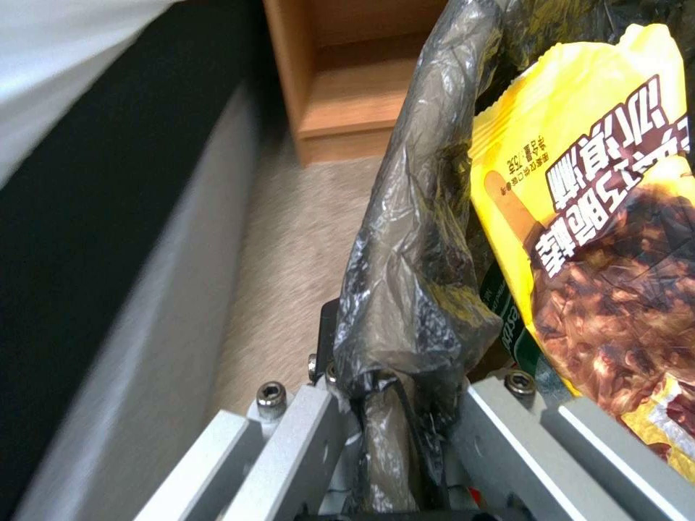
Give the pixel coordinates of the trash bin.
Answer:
(417, 216)

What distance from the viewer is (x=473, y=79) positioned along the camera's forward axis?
0.408 feet

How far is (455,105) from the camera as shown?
4.78 inches

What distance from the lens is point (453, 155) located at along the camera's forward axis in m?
0.125

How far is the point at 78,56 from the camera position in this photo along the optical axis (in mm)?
209

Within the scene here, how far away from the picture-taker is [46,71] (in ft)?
0.637

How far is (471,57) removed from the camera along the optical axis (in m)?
0.125

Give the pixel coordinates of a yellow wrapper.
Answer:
(594, 216)
